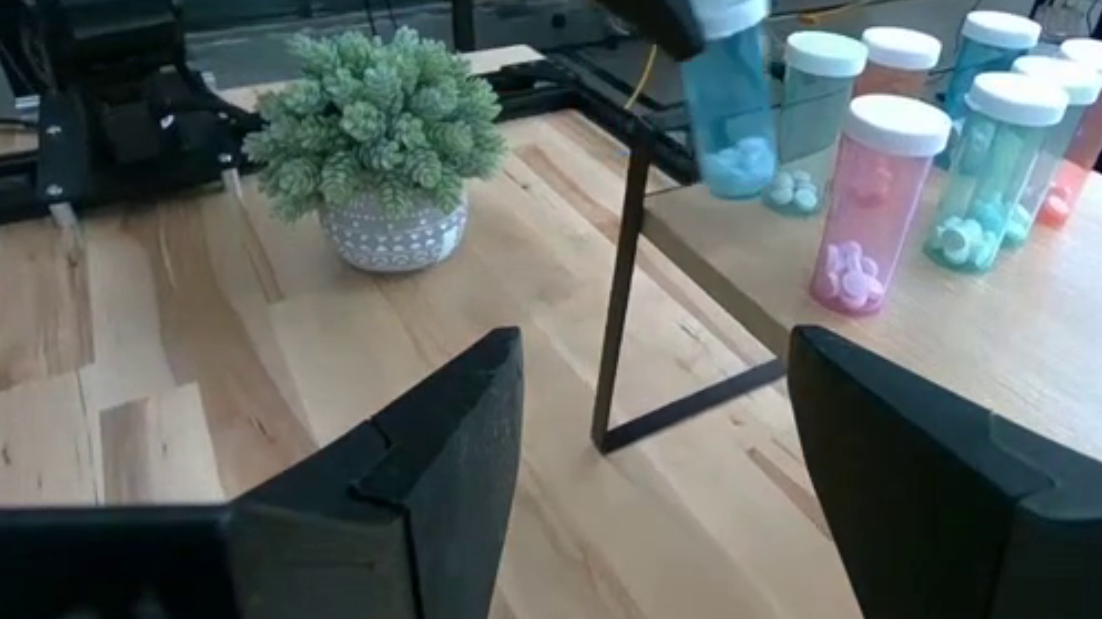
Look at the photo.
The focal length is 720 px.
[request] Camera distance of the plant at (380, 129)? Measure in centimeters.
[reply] The depth of the plant at (380, 129) is 39 cm.
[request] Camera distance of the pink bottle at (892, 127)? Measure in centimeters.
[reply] The depth of the pink bottle at (892, 127) is 18 cm.
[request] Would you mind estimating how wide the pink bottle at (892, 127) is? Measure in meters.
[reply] The physical width of the pink bottle at (892, 127) comes out to 0.02 m.
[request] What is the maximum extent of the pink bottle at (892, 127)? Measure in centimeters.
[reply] The real-world length of the pink bottle at (892, 127) comes to approximately 6 cm.
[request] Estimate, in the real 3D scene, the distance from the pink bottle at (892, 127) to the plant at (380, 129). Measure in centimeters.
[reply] The distance separating the pink bottle at (892, 127) and the plant at (380, 129) is roughly 29 cm.
